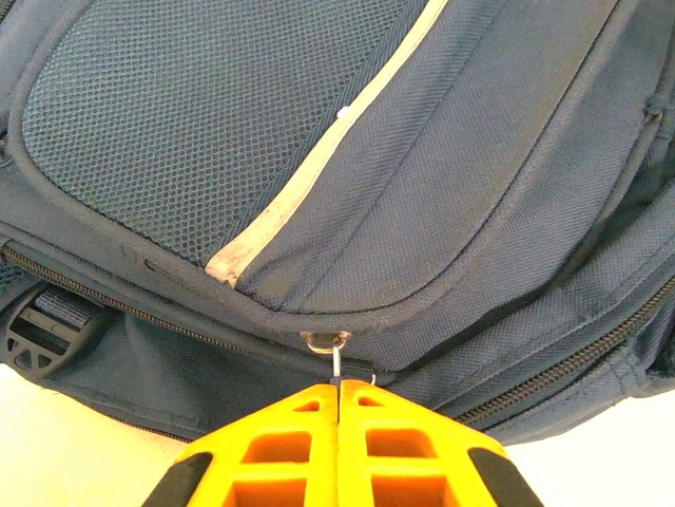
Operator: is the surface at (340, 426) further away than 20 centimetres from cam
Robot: no
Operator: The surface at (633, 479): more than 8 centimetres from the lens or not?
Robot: yes
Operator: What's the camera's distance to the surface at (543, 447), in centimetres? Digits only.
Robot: 16.4
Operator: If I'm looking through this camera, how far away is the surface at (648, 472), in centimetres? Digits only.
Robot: 16.0
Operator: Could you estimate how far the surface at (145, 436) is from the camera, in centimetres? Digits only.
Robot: 17.7
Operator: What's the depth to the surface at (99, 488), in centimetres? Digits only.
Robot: 17.2
